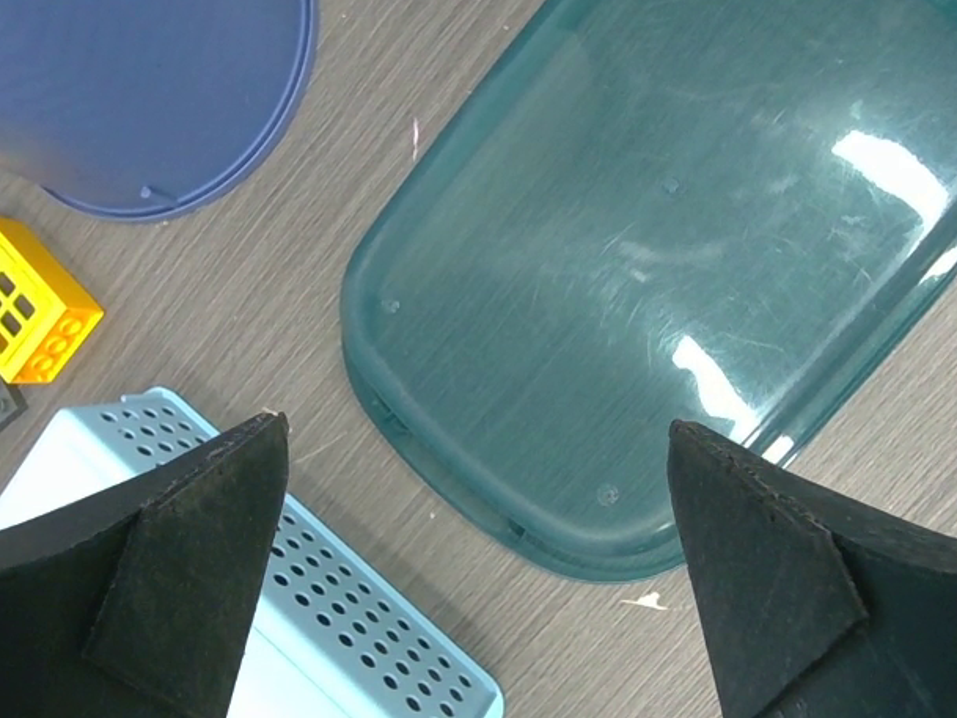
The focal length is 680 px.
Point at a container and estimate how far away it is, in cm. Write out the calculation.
Location: (734, 159)
Edges: (514, 43), (884, 356)
Apparent size = √((884 - 514)² + (356 - 43)²) = 485 px
Real size ≈ 26.0 cm
Depth = focal length × real size / apparent size = 680 × 26.0 / 485 = 36.5 cm
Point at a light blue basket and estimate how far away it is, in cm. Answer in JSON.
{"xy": [351, 659], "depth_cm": 32.3}
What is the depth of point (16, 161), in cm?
36.7
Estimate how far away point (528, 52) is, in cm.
38.5
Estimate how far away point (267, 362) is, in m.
0.417
